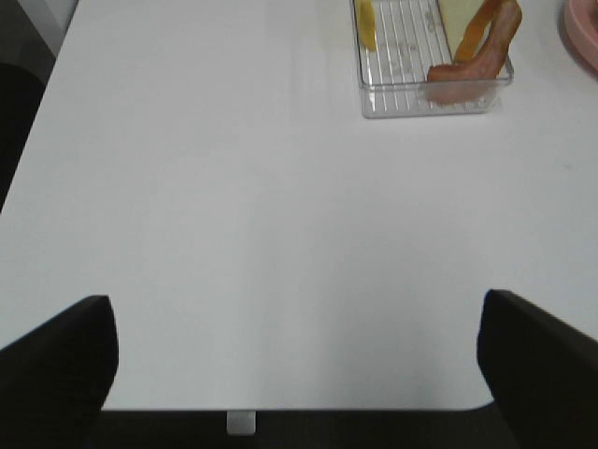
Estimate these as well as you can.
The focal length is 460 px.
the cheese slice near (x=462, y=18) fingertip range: 17 in
